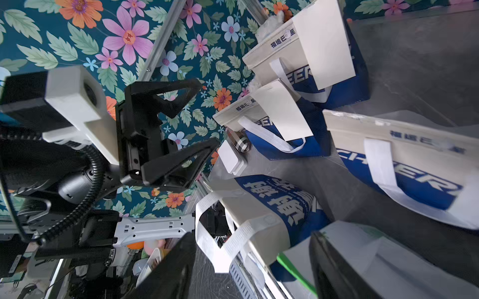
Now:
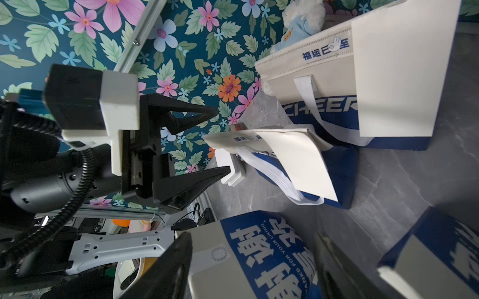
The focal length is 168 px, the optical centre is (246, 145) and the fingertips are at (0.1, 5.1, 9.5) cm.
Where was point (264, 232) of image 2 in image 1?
[269, 184]
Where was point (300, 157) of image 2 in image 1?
[281, 105]
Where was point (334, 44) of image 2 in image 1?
[287, 33]
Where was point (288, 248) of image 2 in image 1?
[289, 190]
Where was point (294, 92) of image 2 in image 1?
[271, 73]
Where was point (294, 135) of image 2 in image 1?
[273, 87]
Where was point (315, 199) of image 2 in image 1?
[300, 144]
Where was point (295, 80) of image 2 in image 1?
[270, 63]
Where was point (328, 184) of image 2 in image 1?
[306, 125]
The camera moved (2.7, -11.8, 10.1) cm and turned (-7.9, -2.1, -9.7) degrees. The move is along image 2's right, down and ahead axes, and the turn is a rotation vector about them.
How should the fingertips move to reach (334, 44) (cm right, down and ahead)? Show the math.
Same point in image 1: (287, 33)
Lens distortion: small, but non-square pixels can throw off triangulation
Estimated depth ≈ 18.1 cm
Right of the camera ≈ 9.4 cm
Down from the camera ≈ -10.2 cm
From the fingertips = (right, down, depth) - fingertips = (9.4, -10.2, 18.1) - (0.1, 5.1, 9.5) = (9.3, -15.3, 8.6) cm
Would the fingertips close on that exact spot? no
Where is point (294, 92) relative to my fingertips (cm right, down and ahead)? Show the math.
Same point in image 1: (271, 73)
Lens distortion: small, but non-square pixels can throw off triangulation
Estimated depth ≈ 25.9 cm
Right of the camera ≈ 7.3 cm
Down from the camera ≈ -7.6 cm
From the fingertips = (right, down, depth) - fingertips = (7.3, -7.6, 25.9) - (0.1, 5.1, 9.5) = (7.2, -12.7, 16.4) cm
Would the fingertips close on that exact spot? no
